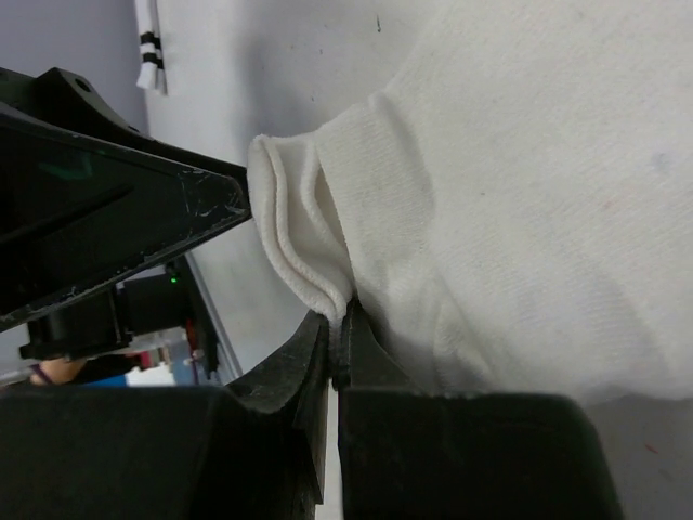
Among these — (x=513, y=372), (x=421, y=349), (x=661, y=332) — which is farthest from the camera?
(x=421, y=349)

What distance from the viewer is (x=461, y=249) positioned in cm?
10.0

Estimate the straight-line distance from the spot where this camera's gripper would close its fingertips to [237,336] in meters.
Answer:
0.212

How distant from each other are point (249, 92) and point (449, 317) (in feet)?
0.530

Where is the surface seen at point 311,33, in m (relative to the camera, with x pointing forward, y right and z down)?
(0.148, -0.015, -0.079)

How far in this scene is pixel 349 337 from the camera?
108 millimetres

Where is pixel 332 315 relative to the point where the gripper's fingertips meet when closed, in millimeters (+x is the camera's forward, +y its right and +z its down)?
(-24, -1, -1)

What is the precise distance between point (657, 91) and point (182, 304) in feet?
1.526

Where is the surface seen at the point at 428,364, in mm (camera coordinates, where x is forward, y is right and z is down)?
(118, 20, 29)

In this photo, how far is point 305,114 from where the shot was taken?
6.41 inches

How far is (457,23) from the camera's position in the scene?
0.092m

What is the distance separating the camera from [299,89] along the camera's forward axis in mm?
164

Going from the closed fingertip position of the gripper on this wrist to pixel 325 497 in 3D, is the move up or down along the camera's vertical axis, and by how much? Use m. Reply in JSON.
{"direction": "down", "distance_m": 0.032}

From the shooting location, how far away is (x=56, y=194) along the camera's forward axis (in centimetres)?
13.3

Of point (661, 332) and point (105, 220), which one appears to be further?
point (105, 220)

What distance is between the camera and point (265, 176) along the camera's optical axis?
130 millimetres

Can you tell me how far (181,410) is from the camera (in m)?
0.034

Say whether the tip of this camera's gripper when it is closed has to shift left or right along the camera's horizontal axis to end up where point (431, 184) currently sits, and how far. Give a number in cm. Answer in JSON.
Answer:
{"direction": "right", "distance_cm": 2.4}

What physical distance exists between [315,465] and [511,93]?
79 millimetres

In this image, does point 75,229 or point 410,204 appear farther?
point 75,229

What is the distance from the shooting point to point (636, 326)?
0.233ft

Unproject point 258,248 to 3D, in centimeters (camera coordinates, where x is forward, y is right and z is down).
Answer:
(24.6, -5.6, -0.5)

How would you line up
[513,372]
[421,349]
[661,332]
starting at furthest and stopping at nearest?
[421,349] → [513,372] → [661,332]

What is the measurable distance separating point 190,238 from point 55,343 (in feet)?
1.116

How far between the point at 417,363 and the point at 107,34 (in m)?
0.623

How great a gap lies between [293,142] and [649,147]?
3.68 inches
